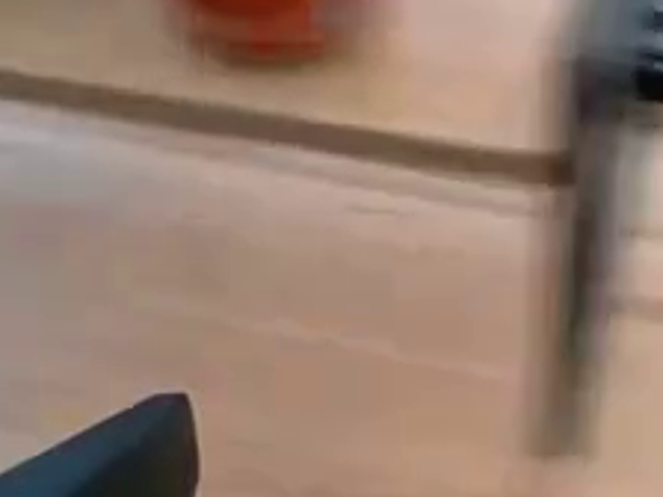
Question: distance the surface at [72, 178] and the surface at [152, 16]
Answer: ~19.3 centimetres

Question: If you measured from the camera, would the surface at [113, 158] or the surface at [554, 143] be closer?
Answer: the surface at [554, 143]

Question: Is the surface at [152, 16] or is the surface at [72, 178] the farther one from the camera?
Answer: the surface at [72, 178]

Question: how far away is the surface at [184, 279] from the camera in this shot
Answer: ~42.3 centimetres

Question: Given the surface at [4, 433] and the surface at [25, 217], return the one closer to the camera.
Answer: the surface at [4, 433]

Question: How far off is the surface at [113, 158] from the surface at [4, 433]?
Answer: ~15.1 centimetres

